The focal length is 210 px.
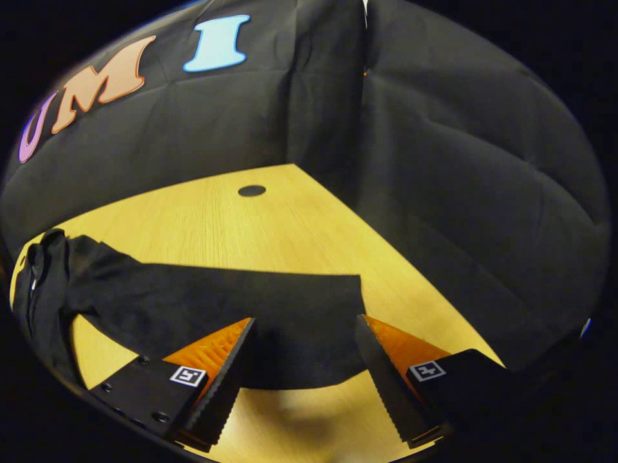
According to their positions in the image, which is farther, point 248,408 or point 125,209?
point 125,209

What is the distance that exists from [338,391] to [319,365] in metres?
0.030

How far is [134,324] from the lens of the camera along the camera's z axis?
5.13 inches

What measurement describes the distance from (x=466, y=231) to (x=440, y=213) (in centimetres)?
10.7

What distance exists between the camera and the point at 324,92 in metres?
0.559

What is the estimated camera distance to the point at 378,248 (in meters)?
0.260

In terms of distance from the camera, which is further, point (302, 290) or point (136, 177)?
point (136, 177)

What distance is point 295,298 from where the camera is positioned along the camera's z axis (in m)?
0.190

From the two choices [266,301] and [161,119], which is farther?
[161,119]

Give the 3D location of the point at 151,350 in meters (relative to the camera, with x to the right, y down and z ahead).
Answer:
(-0.135, 0.111, 0.114)

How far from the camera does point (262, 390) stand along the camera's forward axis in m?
0.109

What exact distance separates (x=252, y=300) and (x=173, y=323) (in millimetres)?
82

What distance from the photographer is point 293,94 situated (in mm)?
510

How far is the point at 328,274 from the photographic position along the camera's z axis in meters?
0.218

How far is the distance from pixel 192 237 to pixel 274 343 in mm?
194

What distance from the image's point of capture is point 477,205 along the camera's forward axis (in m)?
0.449

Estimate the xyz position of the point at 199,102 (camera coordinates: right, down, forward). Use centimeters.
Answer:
(-27.7, -40.0, 40.6)

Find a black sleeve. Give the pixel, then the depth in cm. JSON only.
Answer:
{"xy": [253, 308], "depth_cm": 17.5}

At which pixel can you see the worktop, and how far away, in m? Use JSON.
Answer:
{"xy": [253, 225], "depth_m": 0.289}
